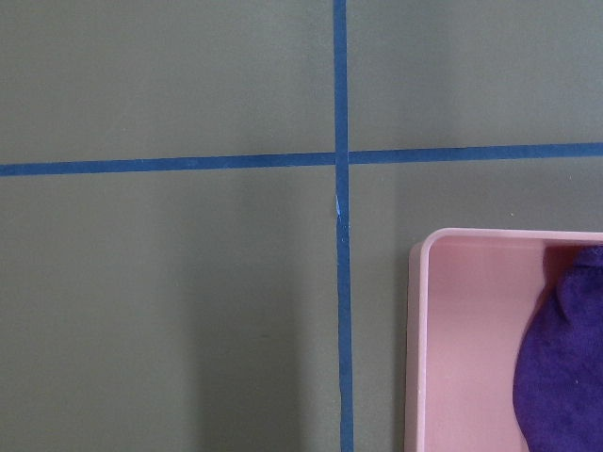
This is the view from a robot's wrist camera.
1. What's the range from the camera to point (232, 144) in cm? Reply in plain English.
About 35.1 centimeters.
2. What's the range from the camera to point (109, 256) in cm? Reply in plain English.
About 35.9 centimeters.
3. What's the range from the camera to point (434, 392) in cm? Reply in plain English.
About 33.2 centimeters.
